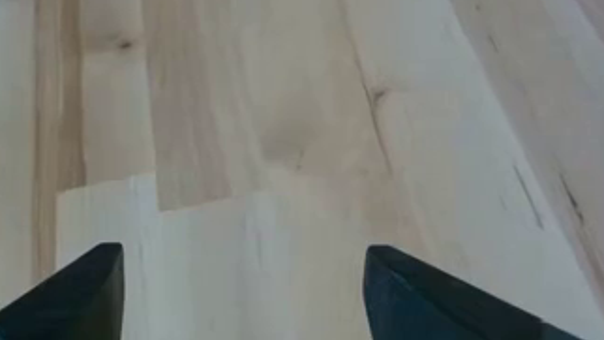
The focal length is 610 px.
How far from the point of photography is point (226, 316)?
206 mm

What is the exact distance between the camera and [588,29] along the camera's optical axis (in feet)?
0.832

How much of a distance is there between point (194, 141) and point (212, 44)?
5.2cm

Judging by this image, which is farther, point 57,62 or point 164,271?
point 57,62

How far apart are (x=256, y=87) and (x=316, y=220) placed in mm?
67

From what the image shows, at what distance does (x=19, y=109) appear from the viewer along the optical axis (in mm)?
263

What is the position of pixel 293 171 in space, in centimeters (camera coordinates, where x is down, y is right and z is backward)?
(0.1, -0.4, -23.3)

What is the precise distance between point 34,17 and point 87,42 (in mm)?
40

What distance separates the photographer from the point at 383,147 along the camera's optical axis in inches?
9.25

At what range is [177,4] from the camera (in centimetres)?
28.6

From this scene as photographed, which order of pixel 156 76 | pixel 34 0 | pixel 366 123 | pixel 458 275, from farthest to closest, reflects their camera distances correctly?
pixel 34 0 → pixel 156 76 → pixel 366 123 → pixel 458 275

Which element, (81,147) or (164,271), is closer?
(164,271)

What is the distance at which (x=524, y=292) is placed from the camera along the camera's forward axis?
8.00 inches

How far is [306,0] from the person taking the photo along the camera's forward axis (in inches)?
10.93

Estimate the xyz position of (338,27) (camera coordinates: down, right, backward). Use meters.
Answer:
(-0.061, 0.014, -0.268)

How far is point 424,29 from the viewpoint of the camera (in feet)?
0.859

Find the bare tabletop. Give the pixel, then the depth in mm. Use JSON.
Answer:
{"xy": [224, 102], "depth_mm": 253}

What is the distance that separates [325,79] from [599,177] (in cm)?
10.2
